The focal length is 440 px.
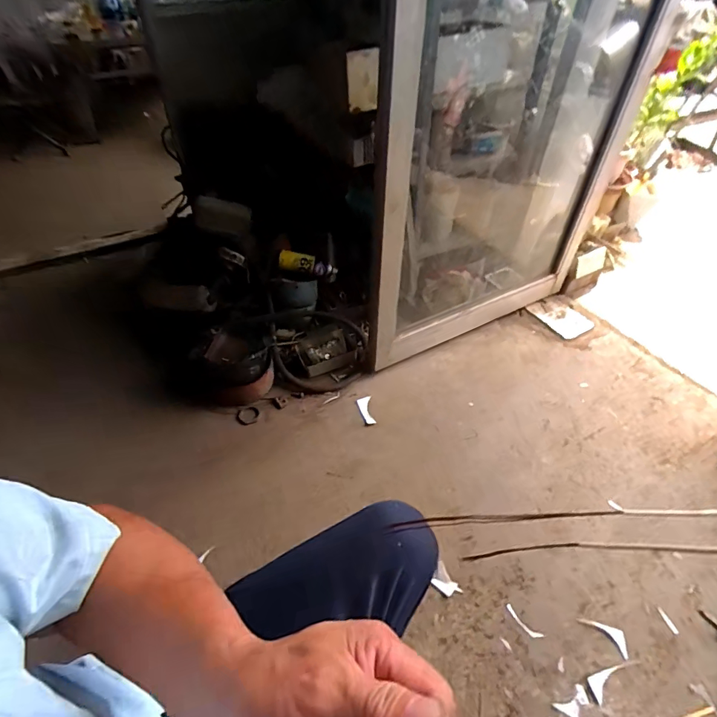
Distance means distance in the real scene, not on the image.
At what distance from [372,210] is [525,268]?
1.983ft

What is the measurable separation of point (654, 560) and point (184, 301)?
138.8 centimetres

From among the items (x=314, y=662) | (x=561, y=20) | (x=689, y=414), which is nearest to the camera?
(x=314, y=662)

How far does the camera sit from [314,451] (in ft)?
3.662

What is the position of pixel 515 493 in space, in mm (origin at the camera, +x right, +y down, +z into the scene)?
(373, 320, 1031)

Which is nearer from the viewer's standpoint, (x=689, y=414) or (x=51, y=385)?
(x=689, y=414)

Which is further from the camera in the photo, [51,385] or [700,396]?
[51,385]

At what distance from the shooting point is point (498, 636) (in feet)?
2.723

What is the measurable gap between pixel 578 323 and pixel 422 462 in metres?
0.763

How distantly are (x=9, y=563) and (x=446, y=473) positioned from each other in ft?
3.048

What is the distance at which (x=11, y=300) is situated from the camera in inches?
61.75

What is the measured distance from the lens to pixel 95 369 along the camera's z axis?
1345mm

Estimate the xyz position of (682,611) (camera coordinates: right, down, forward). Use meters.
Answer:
(0.636, 0.497, 0.856)

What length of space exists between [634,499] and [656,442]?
0.200 meters

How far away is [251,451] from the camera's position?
3.705 ft

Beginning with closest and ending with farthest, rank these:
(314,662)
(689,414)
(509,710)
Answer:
1. (314,662)
2. (509,710)
3. (689,414)

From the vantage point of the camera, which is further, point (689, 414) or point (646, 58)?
point (689, 414)

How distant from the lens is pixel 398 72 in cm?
69.1

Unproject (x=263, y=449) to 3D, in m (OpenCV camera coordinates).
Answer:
(-0.244, 0.234, 1.122)

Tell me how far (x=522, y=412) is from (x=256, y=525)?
2.446 ft

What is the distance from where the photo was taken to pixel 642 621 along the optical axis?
0.844 m

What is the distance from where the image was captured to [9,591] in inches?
10.35

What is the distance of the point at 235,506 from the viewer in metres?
1.007
